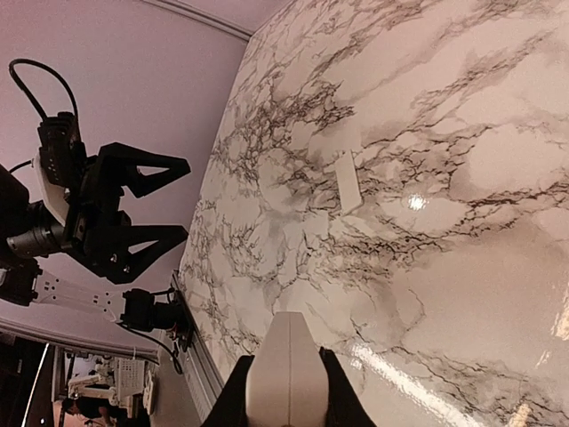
**Which one's nearer, the spot at pixel (28, 122) or the spot at pixel (59, 158)?**
the spot at pixel (59, 158)

**depth of the spot at pixel (280, 415)
Say it as you would aloud.**
six centimetres

**distance from camera to the spot at pixel (467, 21)? Say it as you would aloud.**
eighteen centimetres

**Let me know the depth of the spot at pixel (208, 202). Say it as you would aloud.**
sixty-eight centimetres

**For the log: distance between the spot at pixel (59, 158) and the spot at pixel (467, 21)? Say it as you would aloud.**
thirty-two centimetres

**What's the depth to the spot at pixel (67, 199)? Say it as you would aloud.**
twenty-one centimetres

**Please tell me the depth of the spot at pixel (217, 236) as seen from the camera. Say it as you would aloud.**
fifty-six centimetres

